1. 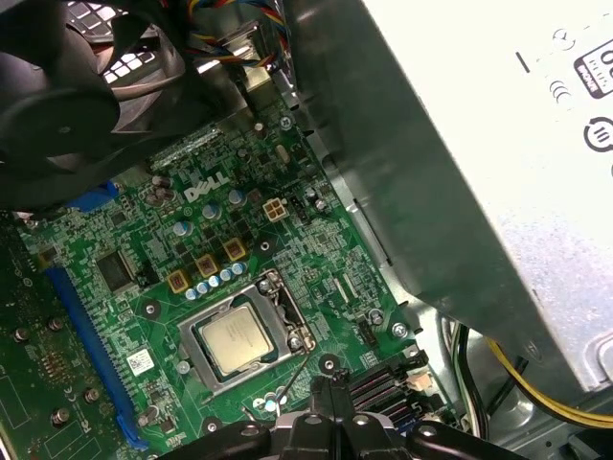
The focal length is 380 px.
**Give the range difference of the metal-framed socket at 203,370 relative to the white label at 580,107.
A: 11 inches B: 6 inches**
B

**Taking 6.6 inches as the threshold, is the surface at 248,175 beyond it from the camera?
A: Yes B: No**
A

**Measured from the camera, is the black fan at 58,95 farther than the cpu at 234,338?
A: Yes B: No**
B

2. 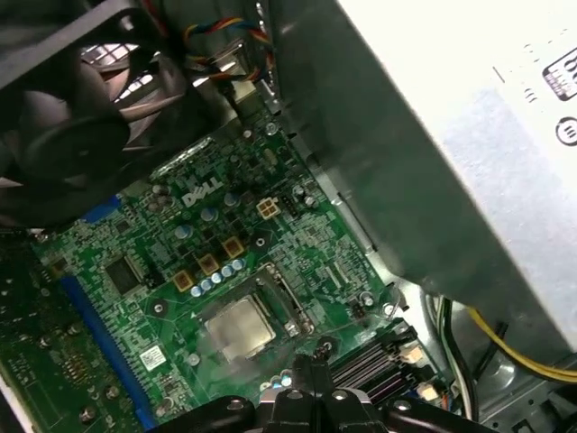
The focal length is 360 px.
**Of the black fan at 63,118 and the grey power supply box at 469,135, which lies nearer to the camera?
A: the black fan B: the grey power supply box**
B

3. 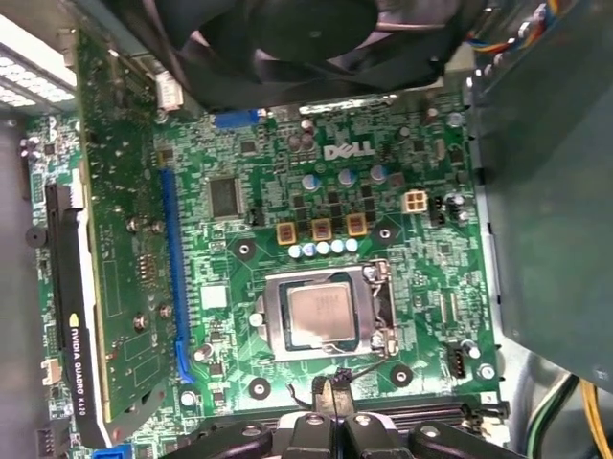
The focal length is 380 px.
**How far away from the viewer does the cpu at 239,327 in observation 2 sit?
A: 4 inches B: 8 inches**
B

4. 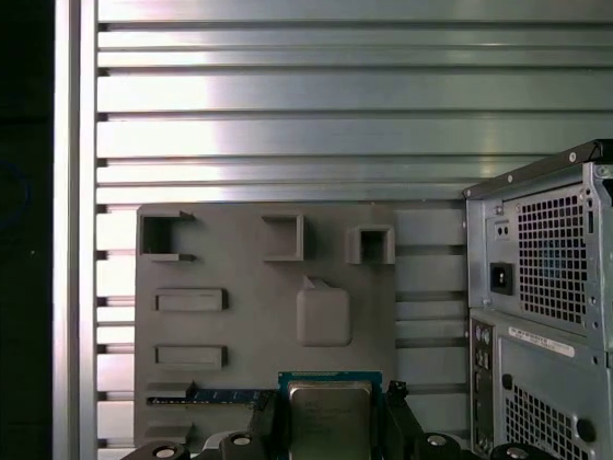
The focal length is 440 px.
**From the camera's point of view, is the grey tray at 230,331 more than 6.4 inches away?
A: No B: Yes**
B

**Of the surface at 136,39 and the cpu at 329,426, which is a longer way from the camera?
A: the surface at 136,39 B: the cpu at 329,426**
A

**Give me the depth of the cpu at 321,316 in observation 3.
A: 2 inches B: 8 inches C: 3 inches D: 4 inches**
B

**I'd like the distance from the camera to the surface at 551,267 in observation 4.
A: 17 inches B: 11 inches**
B

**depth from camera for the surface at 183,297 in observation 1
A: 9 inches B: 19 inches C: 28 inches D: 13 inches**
A

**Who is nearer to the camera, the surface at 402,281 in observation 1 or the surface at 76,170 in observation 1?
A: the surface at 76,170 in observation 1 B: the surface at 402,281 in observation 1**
A

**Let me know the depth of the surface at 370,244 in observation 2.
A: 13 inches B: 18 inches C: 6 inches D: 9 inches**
D

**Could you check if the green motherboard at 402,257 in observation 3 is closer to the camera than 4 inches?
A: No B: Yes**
A

